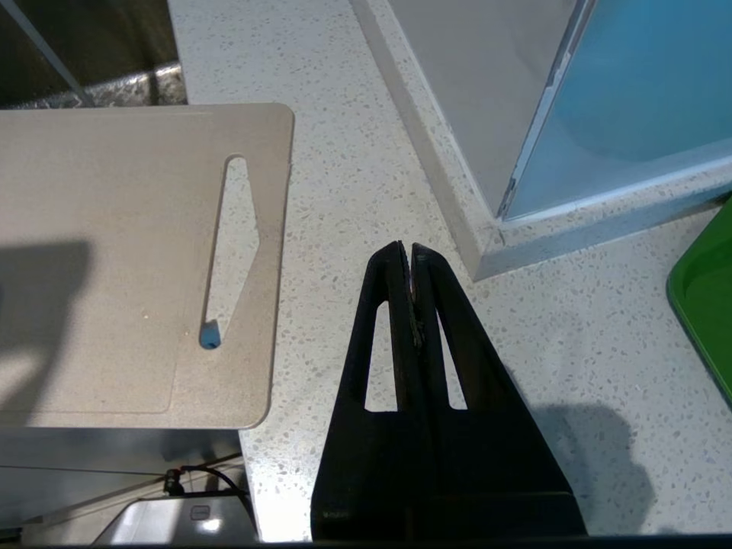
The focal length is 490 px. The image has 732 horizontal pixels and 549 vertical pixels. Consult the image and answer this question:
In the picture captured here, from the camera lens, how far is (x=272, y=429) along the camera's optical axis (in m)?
0.269

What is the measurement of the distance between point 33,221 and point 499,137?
314 mm

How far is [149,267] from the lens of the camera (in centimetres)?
31.7

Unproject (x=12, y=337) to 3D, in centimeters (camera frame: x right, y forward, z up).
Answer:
(-21.9, 30.1, -3.9)

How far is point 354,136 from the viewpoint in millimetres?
389

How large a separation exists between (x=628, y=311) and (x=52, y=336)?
36.6 centimetres

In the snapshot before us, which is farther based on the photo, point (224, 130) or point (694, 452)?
point (224, 130)

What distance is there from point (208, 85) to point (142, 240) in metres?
0.168

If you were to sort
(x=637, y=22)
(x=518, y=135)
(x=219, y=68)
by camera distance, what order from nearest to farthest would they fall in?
(x=637, y=22) < (x=518, y=135) < (x=219, y=68)

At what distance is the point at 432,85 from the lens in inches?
12.86

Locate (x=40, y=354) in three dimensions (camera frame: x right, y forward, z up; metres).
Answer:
(-0.197, 0.294, -0.049)

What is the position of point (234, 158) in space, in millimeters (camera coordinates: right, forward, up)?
(-99, 371, 87)

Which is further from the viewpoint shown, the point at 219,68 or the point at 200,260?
the point at 219,68

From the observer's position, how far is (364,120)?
396 mm

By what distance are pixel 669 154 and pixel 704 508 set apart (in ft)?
0.648

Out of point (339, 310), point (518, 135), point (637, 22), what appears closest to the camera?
point (637, 22)

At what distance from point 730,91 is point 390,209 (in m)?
0.203

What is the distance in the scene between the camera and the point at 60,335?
0.299 metres

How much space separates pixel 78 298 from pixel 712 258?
41.9cm

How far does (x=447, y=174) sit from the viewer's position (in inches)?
12.56

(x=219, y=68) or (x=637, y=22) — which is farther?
(x=219, y=68)

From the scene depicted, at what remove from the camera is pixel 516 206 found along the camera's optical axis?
293 mm

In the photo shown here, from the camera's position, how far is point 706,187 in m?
0.316
